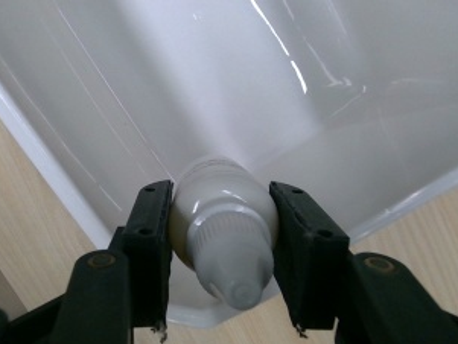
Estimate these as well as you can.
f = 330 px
Q: How wide does the hand have to open to take the white lid near 229,247? (Unit: centimeters) A rough figure will do.
A: 2 cm
Q: How far away does the white bottle near 224,221 sit from the point where this was shot? (Unit: centimeters) A rough figure will do.
A: 8 cm
